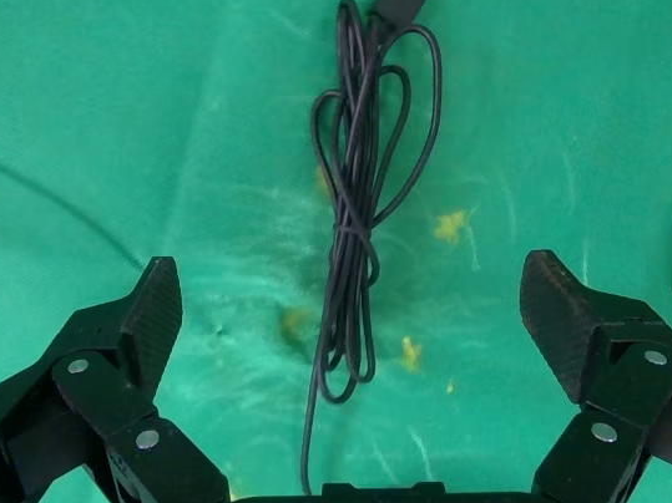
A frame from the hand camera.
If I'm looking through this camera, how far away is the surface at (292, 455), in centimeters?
24.3 centimeters, roughly.

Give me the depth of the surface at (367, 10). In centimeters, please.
Maybe 21.3 centimeters.

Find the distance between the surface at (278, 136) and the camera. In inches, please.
About 8.4 inches.

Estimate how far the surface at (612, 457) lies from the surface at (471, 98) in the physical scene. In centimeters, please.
18.0 centimeters or so.

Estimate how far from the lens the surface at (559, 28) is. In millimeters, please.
Approximately 234 millimeters.

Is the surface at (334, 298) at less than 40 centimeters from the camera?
yes

